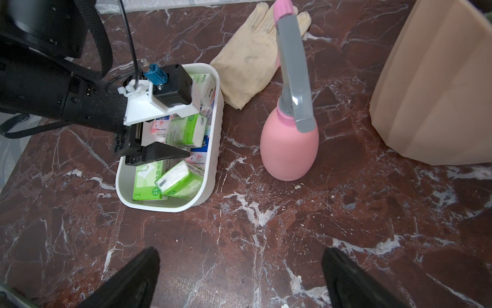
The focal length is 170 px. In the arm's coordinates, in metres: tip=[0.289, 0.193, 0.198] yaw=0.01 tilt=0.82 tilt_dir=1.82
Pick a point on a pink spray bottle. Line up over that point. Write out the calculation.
Pink spray bottle: pixel (288, 149)
Spot straight below the gripper: (271, 230)
Offset right in the picture ≈ 0.033 m
Offset up in the picture ≈ 0.086 m
Picture right, in the arm's axes = (cos(yaw), sin(yaw)) = (cos(0.01), sin(0.01)) = (1.000, 0.010)
Picture up, in the arm's axes = (-sin(yaw), cos(yaw)) = (-0.010, 1.000)
Move = offset right × picture right + offset up × picture up = 0.033 × (1.000, 0.010) + 0.086 × (-0.010, 1.000) = (0.032, 0.086) m
New position = tip + move = (0.289, 0.193) + (0.032, 0.086) = (0.321, 0.279) m
Distance to move = √(0.032² + 0.086²) = 0.092 m
Lined up before moving (within 0.02 m)? 0.092 ≥ 0.02, so no
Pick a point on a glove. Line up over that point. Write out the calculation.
Glove: pixel (247, 61)
Spot straight below the gripper: (271, 230)
Offset right in the picture ≈ -0.034 m
Offset up in the picture ≈ 0.310 m
Picture right, in the arm's axes = (cos(yaw), sin(yaw)) = (cos(0.01), sin(0.01)) = (1.000, 0.010)
Picture up, in the arm's axes = (-sin(yaw), cos(yaw)) = (-0.010, 1.000)
Move = offset right × picture right + offset up × picture up = -0.034 × (1.000, 0.010) + 0.310 × (-0.010, 1.000) = (-0.037, 0.310) m
New position = tip + move = (0.289, 0.193) + (-0.037, 0.310) = (0.252, 0.503) m
Distance to move = √((-0.037)² + 0.310²) = 0.312 m
Lined up before moving (within 0.02 m)? 0.312 ≥ 0.02, so no
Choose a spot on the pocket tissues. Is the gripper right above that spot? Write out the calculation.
Pocket tissues: pixel (175, 181)
Spot straight below the gripper: (271, 230)
Offset right in the picture ≈ -0.125 m
Offset up in the picture ≈ 0.062 m
Picture right, in the arm's axes = (cos(yaw), sin(yaw)) = (cos(0.01), sin(0.01)) = (1.000, 0.010)
Picture up, in the arm's axes = (-sin(yaw), cos(yaw)) = (-0.010, 1.000)
Move = offset right × picture right + offset up × picture up = -0.125 × (1.000, 0.010) + 0.062 × (-0.010, 1.000) = (-0.126, 0.061) m
New position = tip + move = (0.289, 0.193) + (-0.126, 0.061) = (0.163, 0.254) m
Distance to move = √((-0.126)² + 0.061²) = 0.140 m
Lined up (within 0.02 m)? 0.140 ≥ 0.02, so no
